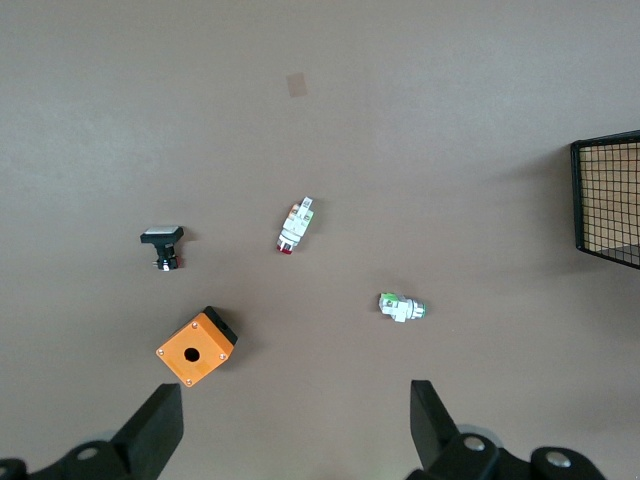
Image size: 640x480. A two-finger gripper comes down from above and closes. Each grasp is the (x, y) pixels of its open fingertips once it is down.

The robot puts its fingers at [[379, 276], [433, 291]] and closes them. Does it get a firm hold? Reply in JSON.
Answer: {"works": false, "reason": "misses"}

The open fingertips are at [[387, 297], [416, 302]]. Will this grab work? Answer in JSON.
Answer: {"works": false, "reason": "too_narrow"}

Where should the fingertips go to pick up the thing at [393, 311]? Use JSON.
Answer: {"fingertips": [[392, 324], [407, 284]]}

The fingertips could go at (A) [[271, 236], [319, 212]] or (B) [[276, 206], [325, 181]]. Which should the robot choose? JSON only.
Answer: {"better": "A", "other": "slips"}

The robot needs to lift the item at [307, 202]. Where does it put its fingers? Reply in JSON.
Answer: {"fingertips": [[280, 216], [312, 231]]}

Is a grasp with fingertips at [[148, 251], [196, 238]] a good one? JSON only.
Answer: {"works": true}

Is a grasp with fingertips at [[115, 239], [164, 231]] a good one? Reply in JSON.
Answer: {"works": false, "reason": "finger_hits_object"}

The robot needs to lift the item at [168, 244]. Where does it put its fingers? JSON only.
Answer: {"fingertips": [[132, 242], [192, 250]]}

